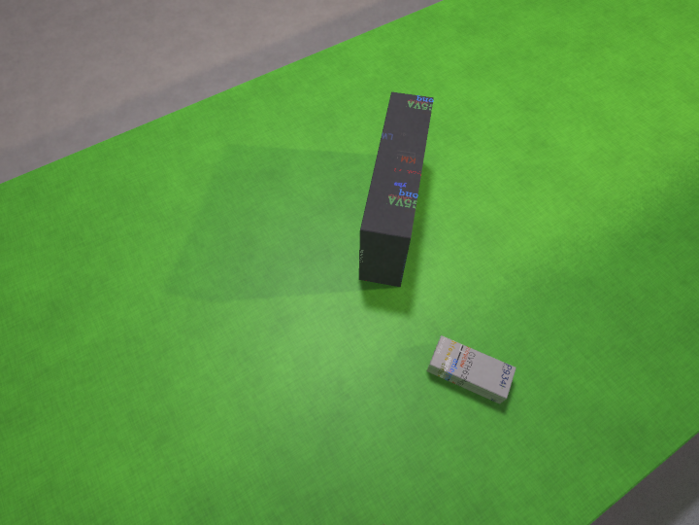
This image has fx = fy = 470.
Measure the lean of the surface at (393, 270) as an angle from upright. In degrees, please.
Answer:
0°
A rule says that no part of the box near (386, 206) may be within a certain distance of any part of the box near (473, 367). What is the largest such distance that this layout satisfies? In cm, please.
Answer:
8.2 centimeters
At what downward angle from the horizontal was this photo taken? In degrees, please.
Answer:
62°
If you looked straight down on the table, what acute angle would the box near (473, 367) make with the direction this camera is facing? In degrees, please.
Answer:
64°
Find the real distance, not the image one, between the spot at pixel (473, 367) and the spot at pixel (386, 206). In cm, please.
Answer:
19.8 centimeters
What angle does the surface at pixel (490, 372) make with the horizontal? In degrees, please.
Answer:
0°
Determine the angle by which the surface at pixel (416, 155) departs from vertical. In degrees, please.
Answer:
90°
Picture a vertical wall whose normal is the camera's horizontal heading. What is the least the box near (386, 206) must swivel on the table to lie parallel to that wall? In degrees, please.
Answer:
79°
